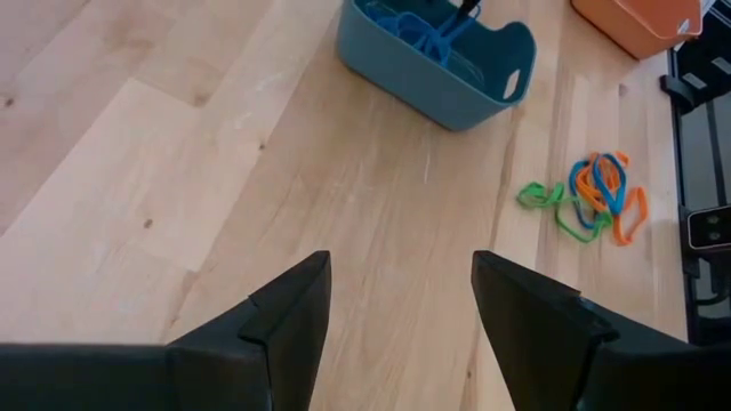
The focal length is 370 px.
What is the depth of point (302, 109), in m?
0.273
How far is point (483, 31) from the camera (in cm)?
32.4
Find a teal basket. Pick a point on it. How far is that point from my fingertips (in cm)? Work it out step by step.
Where the fingertips would meet: pixel (402, 273), depth ≈ 11.0 cm
Teal basket: pixel (455, 91), depth ≈ 26.8 cm
Ahead = object depth - fingertip depth = 26.8 - 11.0 = 15.8 cm
Right of the fingertips ≈ 5.3 cm
Down from the fingertips ≈ -10.4 cm
Distance = sqrt(ahead^2 + right^2 + down^2) = sqrt(15.8^2 + 5.3^2 + (-10.4)^2) = 19.6 cm
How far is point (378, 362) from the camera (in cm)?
23.5
